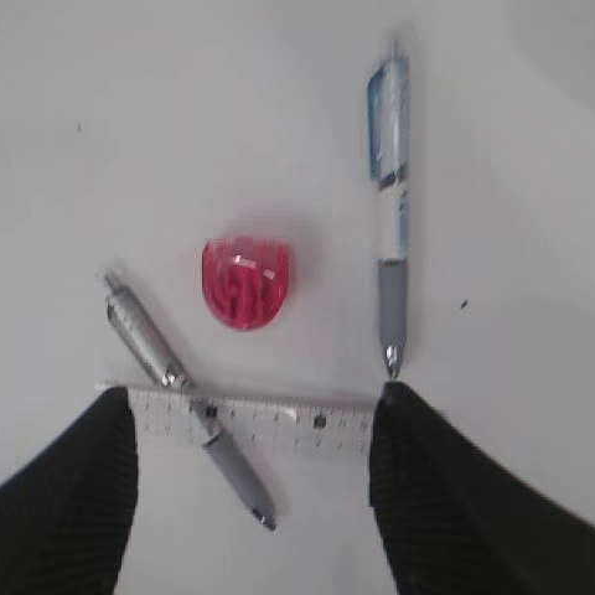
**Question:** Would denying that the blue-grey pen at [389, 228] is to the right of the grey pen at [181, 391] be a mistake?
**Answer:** yes

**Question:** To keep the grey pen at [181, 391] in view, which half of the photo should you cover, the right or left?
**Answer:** right

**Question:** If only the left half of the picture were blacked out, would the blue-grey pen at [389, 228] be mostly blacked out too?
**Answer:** no

